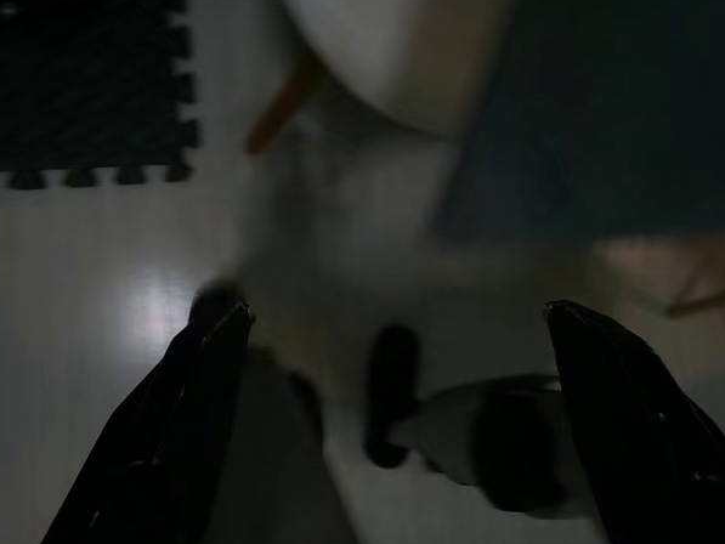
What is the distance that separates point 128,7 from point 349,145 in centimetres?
29.9

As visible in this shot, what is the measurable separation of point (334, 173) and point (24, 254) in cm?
37.0

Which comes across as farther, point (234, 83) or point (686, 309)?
point (686, 309)

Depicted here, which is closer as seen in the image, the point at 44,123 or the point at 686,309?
the point at 44,123

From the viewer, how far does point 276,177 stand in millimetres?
622

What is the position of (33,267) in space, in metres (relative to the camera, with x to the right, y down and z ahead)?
(-0.370, -0.005, 0.553)

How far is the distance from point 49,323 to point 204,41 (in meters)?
0.38

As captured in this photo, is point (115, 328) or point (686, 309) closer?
point (115, 328)

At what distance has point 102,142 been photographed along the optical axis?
554 mm

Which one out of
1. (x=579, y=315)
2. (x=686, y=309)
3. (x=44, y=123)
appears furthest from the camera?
(x=686, y=309)

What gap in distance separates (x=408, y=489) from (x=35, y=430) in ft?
1.49

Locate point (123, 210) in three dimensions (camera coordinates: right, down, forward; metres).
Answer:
(-0.280, -0.072, 0.576)

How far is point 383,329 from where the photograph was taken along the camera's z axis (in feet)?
2.15

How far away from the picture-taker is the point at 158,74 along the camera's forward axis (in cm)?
57.1

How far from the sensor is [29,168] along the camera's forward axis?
0.54 meters

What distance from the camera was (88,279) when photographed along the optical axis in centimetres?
56.7

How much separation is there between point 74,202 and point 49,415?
0.802 feet

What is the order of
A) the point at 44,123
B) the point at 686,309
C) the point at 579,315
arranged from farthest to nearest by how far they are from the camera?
the point at 686,309 → the point at 44,123 → the point at 579,315

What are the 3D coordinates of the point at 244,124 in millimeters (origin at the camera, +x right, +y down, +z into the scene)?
(-146, -183, 611)

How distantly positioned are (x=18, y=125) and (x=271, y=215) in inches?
11.34

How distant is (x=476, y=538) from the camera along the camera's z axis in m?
0.68

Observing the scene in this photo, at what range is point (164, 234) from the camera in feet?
1.93

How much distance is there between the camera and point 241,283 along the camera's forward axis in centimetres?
60.9
